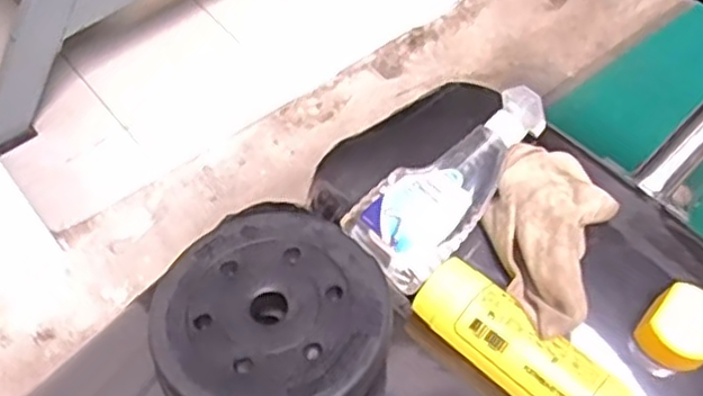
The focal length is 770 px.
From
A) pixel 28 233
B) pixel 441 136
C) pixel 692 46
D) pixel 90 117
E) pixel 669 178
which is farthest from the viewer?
pixel 90 117

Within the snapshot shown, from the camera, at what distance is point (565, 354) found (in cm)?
61.0

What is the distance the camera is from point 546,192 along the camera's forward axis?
0.686 meters

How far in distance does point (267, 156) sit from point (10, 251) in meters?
0.504

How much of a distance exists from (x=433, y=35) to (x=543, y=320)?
1.246 meters

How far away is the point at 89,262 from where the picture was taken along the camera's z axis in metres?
1.398

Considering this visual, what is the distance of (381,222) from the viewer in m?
0.698

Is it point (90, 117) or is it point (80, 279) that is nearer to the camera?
point (80, 279)

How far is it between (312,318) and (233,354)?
65mm

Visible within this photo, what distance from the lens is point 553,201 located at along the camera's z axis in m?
0.680

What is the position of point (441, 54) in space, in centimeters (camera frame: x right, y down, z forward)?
(20.0, -31.8, 171.9)

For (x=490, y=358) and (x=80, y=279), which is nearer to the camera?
(x=490, y=358)

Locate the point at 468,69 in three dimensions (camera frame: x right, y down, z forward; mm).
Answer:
(254, -279, 1680)

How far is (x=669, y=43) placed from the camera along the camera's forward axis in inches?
66.57

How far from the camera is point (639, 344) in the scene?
0.655 m

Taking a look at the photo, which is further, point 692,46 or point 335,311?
point 692,46

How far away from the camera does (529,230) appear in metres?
0.664

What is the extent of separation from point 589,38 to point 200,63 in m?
1.233

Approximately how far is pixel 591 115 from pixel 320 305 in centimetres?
127.1

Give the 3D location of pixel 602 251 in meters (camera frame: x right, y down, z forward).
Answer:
(0.274, 0.058, 0.846)

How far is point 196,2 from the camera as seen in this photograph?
2.308 m

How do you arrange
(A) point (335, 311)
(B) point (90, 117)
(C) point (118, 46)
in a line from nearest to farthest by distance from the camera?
(A) point (335, 311) < (B) point (90, 117) < (C) point (118, 46)

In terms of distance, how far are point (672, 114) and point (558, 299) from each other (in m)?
1.246
